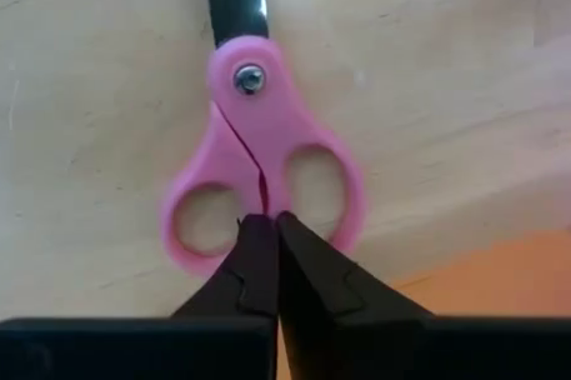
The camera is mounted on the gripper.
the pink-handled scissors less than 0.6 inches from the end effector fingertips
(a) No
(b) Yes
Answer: a
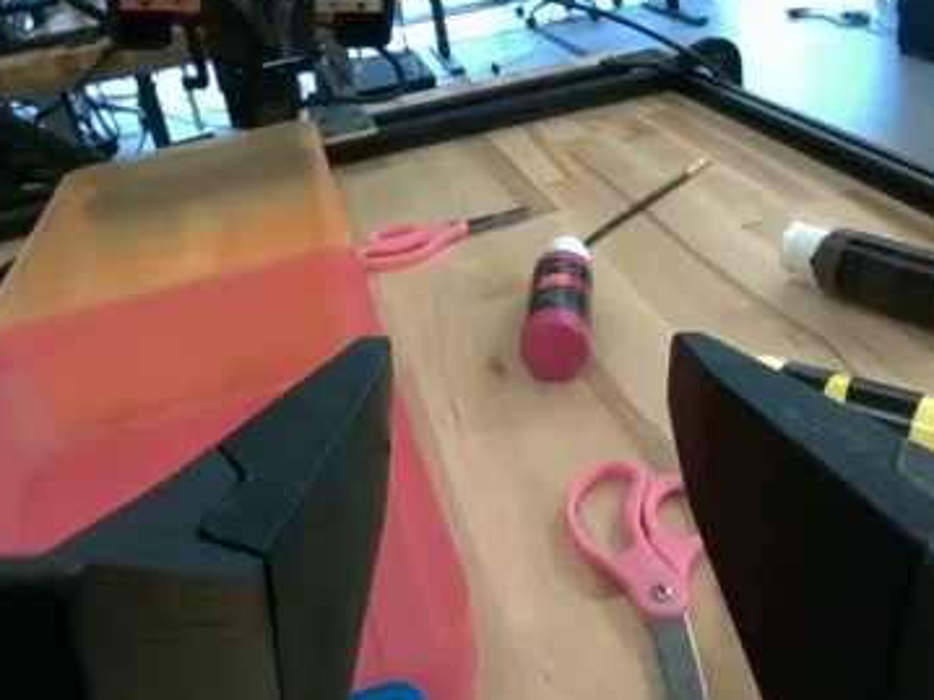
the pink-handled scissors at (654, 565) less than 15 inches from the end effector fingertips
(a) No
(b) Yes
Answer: b
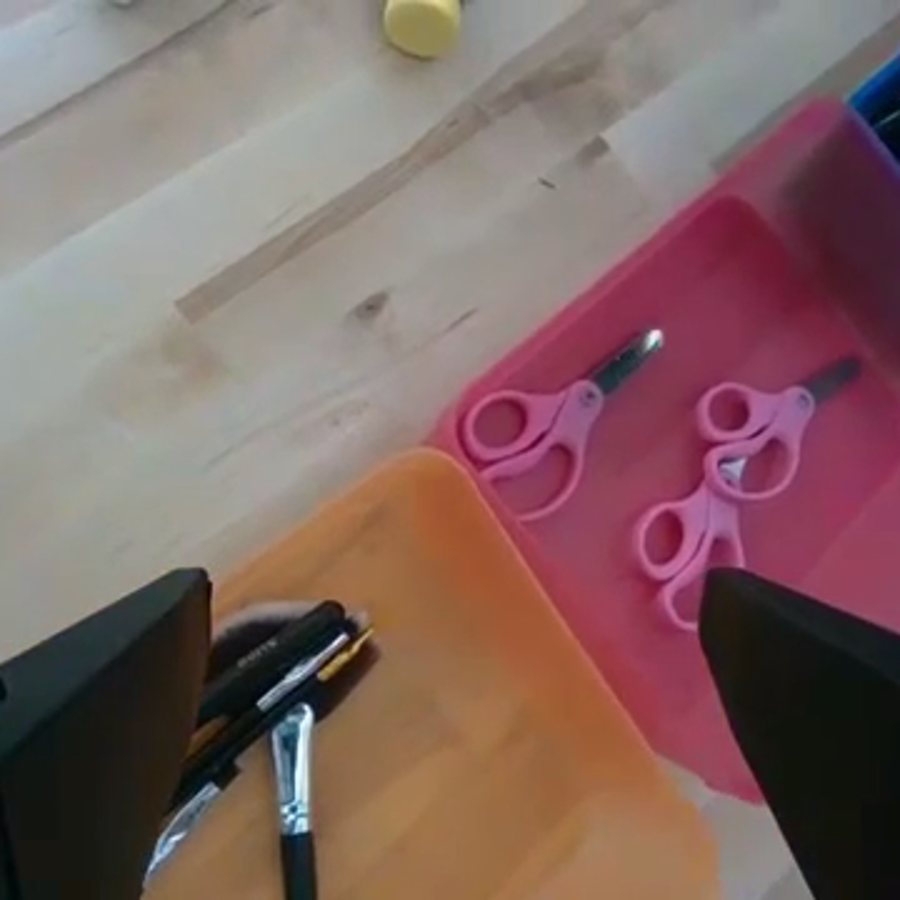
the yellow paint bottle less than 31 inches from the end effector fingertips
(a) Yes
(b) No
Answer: a
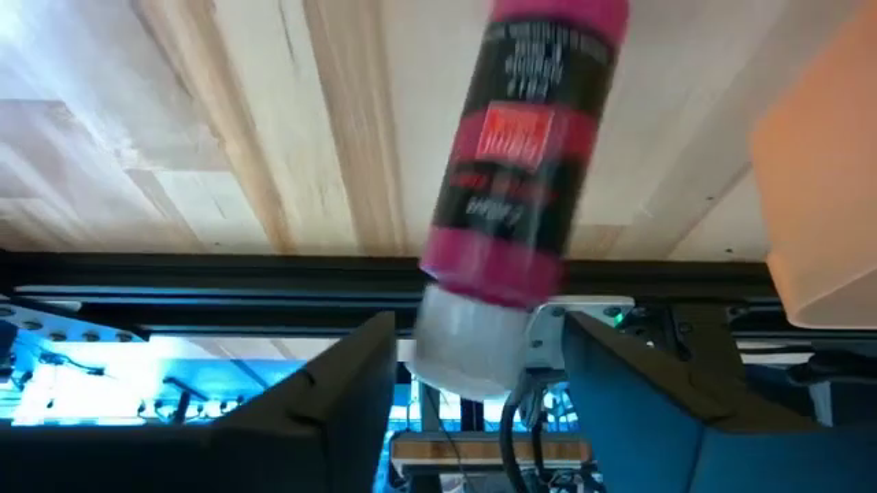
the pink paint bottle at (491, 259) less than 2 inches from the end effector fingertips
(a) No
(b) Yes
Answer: b
